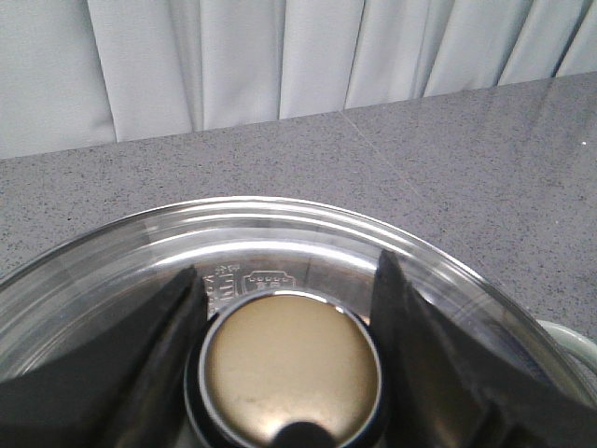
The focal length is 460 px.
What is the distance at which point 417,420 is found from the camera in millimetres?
88

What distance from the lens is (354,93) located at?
1.966 feet

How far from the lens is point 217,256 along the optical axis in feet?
0.611

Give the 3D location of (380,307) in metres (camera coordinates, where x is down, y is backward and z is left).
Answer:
(0.027, -0.117, -0.021)

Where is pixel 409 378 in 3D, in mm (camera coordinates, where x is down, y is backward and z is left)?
(36, -94, -23)

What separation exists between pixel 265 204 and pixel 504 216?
0.342m

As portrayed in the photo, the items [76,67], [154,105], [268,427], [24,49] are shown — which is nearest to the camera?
[268,427]

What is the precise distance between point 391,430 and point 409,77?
0.583 meters

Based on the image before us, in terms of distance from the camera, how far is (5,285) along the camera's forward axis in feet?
0.484

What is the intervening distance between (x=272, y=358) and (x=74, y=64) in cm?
42.8

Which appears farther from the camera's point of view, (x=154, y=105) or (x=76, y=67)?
(x=154, y=105)

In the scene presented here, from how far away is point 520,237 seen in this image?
1.431ft

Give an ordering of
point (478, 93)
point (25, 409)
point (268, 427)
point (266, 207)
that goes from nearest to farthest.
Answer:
point (25, 409) → point (268, 427) → point (266, 207) → point (478, 93)

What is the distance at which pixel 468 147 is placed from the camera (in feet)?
1.825

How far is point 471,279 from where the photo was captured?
17.7cm

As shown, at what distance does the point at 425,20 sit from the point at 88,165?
428 millimetres

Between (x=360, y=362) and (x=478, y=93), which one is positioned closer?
(x=360, y=362)

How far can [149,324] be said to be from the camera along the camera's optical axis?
0.087m

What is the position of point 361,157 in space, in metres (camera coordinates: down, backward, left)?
(-0.053, -0.522, -0.071)

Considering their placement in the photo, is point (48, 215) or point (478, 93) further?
point (478, 93)

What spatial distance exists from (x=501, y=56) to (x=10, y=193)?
25.05 inches

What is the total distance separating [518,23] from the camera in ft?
2.072

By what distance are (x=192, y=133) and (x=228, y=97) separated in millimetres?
59
